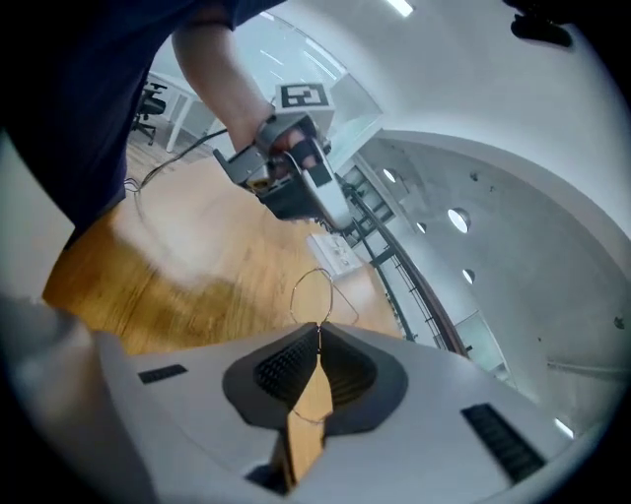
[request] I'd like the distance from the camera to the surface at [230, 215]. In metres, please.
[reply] About 0.328 metres.
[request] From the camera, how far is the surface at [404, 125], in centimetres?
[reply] Roughly 162.8 centimetres from the viewpoint.
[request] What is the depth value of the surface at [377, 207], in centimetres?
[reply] The depth is 654.6 centimetres.
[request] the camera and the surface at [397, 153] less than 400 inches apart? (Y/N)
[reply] Y
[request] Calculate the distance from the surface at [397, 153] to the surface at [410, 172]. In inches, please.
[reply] Straight line: 32.9 inches.
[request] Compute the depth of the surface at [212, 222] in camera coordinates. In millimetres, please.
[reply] The surface at [212, 222] sits about 276 millimetres away.
